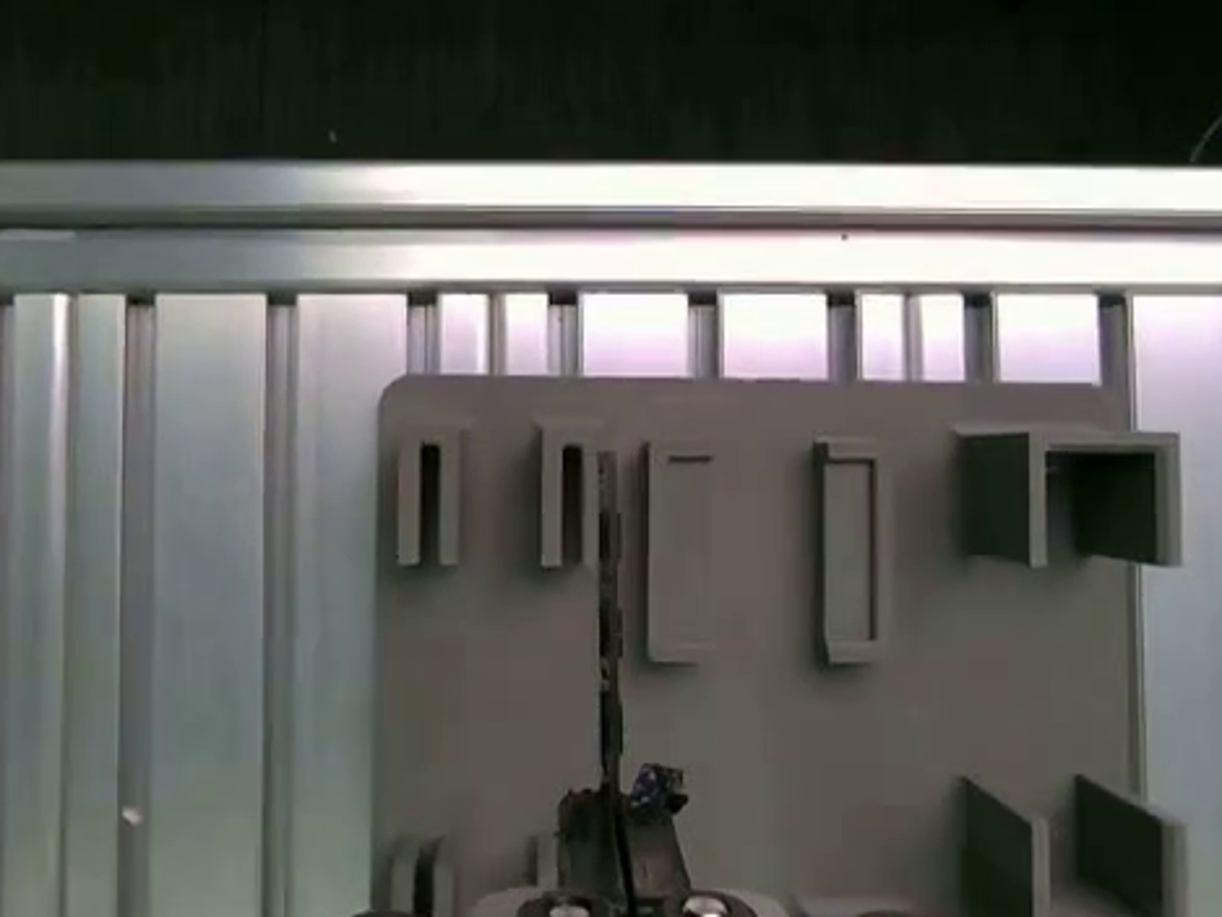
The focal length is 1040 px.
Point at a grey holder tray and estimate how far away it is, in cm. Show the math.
Position in the image: (881, 590)
Edge pixels: (380, 664), (1133, 675)
Span in the image = √((1133 − 380)² + (675 − 664)²) = 753 px
Real span ≈ 20.9 cm
Distance = focal length × real span ÷ span in the image = 1040 × 20.9 ÷ 753 = 28.9 cm
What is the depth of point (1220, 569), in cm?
29.4
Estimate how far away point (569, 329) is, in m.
0.29
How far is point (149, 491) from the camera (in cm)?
28.7
